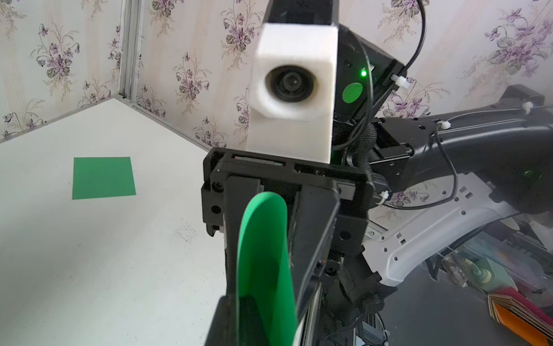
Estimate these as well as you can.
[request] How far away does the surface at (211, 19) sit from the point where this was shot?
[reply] 68.1 cm
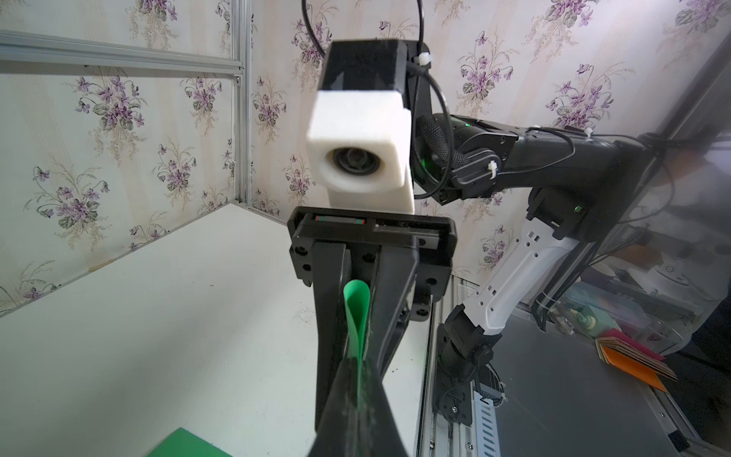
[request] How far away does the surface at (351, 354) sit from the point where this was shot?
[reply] 9.4 cm
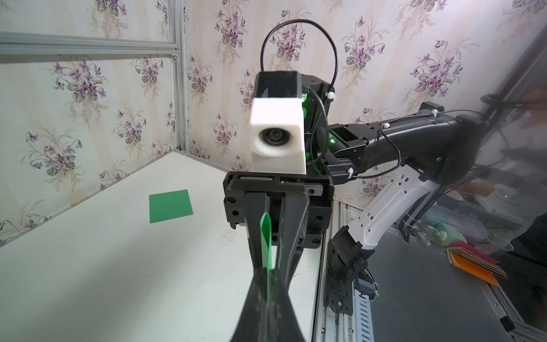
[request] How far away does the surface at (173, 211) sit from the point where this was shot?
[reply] 60.0 cm
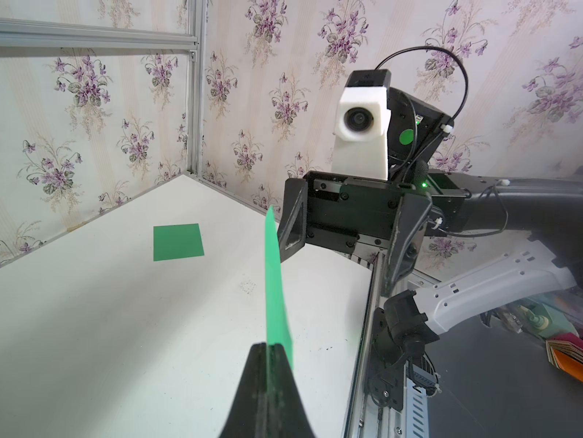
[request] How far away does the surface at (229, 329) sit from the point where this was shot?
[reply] 48.8 cm
